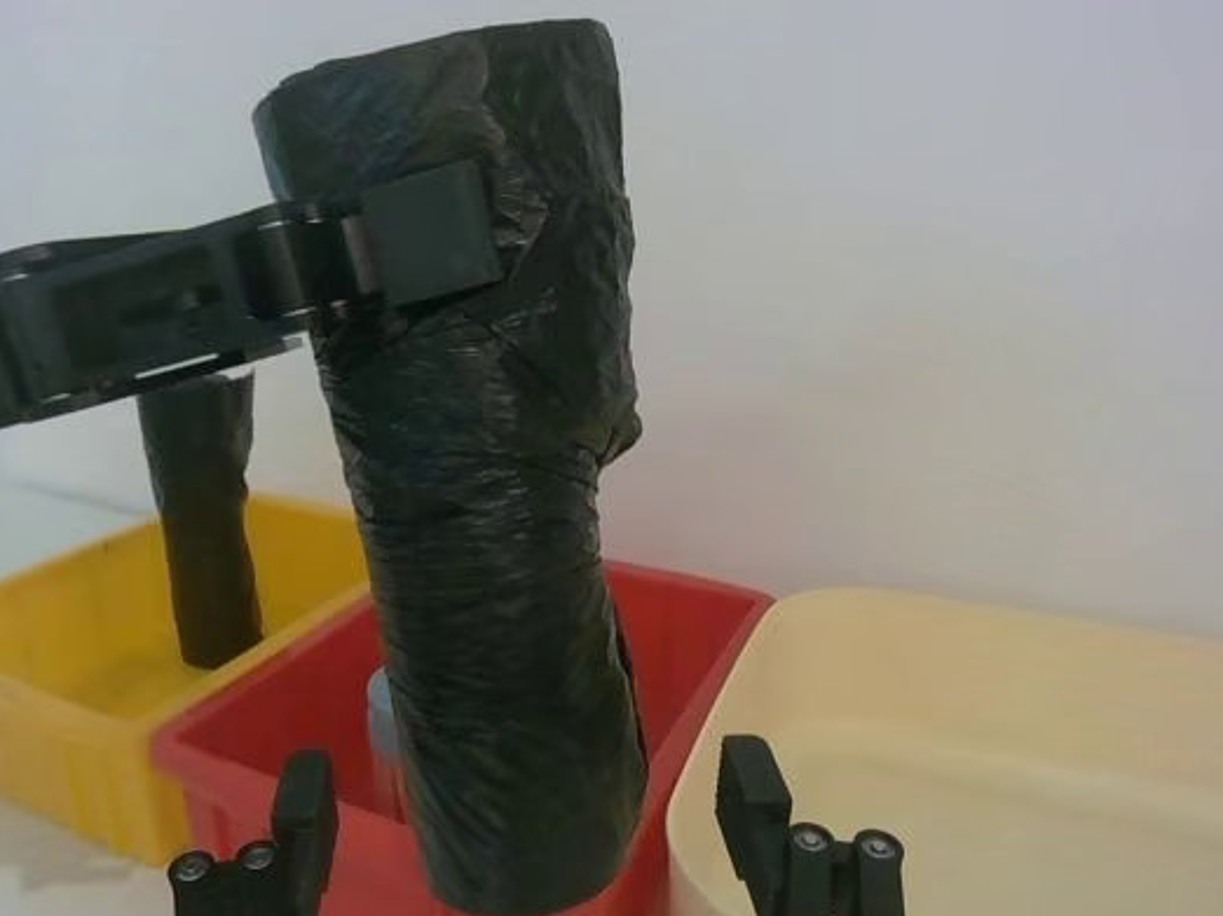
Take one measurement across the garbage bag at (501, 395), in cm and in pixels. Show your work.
Real size ≈ 14.6 cm
Endpoints: (424, 43), (608, 881)
Size in pixels = √((608 − 424)² + (881 − 43)²) = 858 px
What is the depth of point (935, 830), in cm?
37.7
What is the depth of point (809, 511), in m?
0.467
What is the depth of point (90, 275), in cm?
13.5
